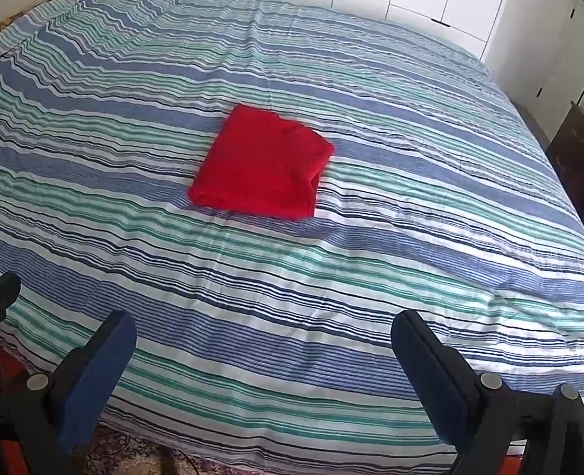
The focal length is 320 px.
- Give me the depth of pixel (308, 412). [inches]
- 11.3 inches.
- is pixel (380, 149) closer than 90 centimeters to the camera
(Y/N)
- Y.
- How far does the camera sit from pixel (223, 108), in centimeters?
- 61.1 centimeters.
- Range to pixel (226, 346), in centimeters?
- 32.5 centimeters.
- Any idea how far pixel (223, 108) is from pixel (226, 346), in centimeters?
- 48.2 centimeters.
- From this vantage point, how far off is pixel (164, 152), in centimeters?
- 51.0 centimeters.
